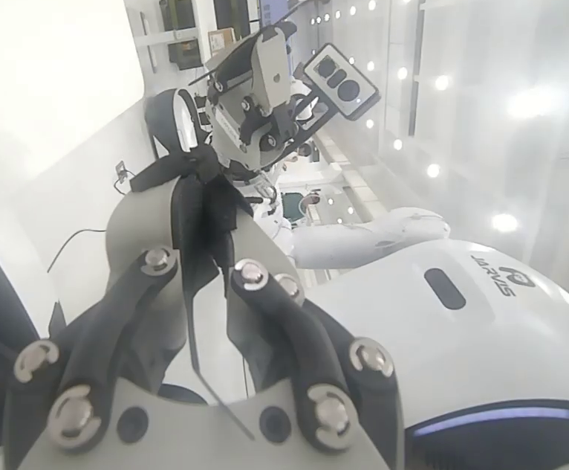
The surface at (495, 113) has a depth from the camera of 4.96 m.
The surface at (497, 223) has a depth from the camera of 5.34 m.
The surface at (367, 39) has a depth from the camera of 6.51 m.
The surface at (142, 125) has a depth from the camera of 2.25 m.
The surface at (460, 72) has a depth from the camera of 5.22 m.
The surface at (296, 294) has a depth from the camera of 0.09 m.
